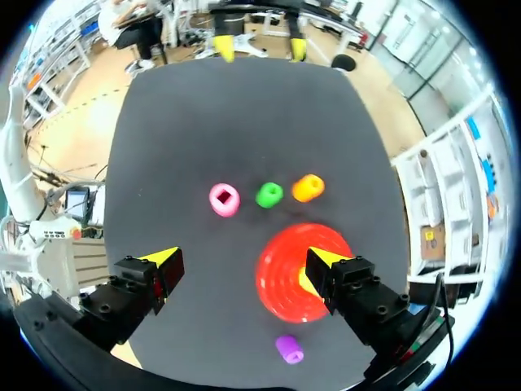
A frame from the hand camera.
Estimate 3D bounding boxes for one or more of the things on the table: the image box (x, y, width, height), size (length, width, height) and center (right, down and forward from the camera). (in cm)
1. green cylinder: [256, 182, 27, 27]; [2.9, 2.5, 5.1]; [1.1, 0.3, 25.1] cm
2. pink cylinder: [209, 183, 31, 34]; [3.7, 3.7, 5.1]; [-4.9, 1.0, 24.0] cm
3. orange cylinder: [292, 174, 33, 29]; [3.4, 3.1, 5.0]; [7.4, -0.8, 26.4] cm

